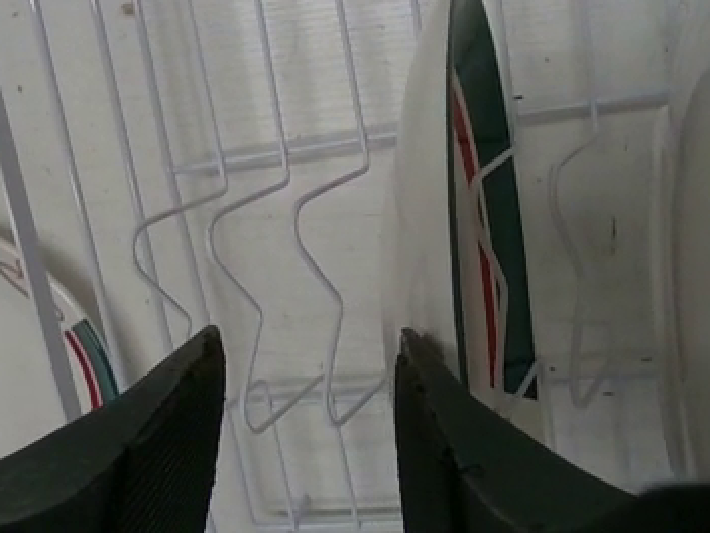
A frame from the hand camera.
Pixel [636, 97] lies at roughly 31.5 cm from the camera.
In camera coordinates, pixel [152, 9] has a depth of 34.2 cm.
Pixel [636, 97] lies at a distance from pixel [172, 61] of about 19.7 cm.
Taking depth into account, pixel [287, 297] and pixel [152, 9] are 14.1 cm apart.
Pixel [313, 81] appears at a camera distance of 33.7 cm.
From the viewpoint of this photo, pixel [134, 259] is 36.8 cm away.
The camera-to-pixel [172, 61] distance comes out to 34.6 cm.
